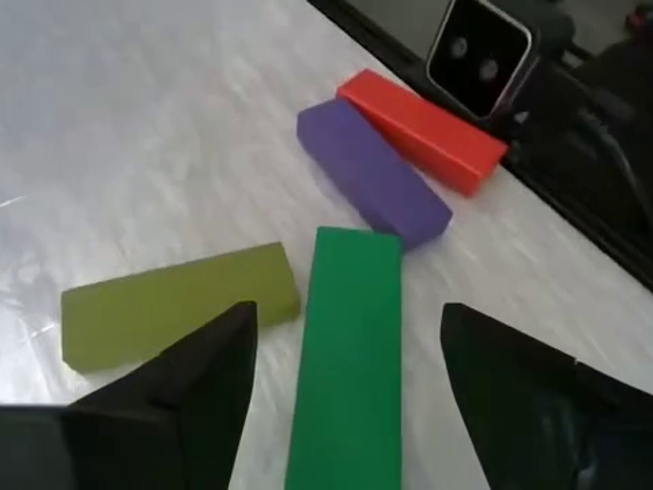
> Does the spot at column 531, row 202 fall at a range of less than 30 centimetres from the camera? Return a boolean.
true
> Relative to the camera, is the spot at column 376, row 67 nearer than the spot at column 193, row 240? Return a boolean.
false
> When you look at this photo, can you tell me which of the two, the spot at column 155, row 66 or the spot at column 544, row 41, is positioned farther away from the camera that took it?
The spot at column 155, row 66 is the more distant one.
> Please report the distance between the lens and the spot at column 384, row 85. I need it in centimetres.
That's 20.4 centimetres.
> What distance separates the spot at column 45, row 248 from the camera? I need it in centimetres.
That's 15.8 centimetres.
